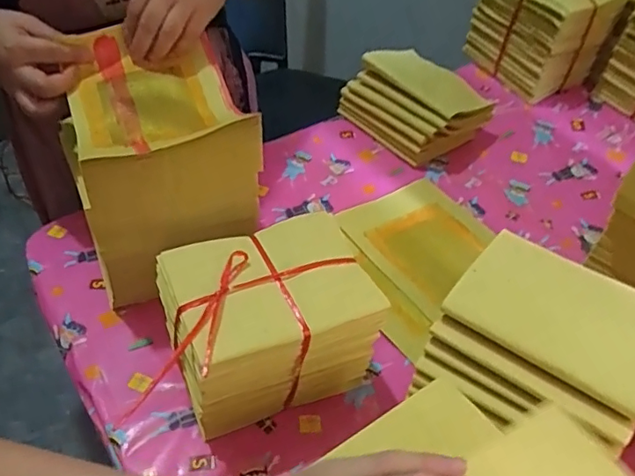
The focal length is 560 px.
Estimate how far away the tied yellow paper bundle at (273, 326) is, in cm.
50.9
